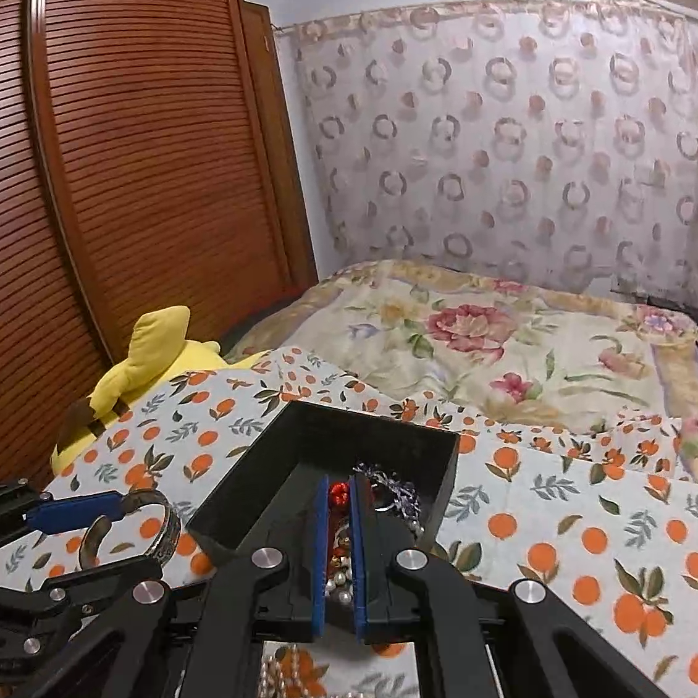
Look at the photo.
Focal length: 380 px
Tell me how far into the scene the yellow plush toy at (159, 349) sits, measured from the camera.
about 598 mm
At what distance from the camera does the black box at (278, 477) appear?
about 283 mm
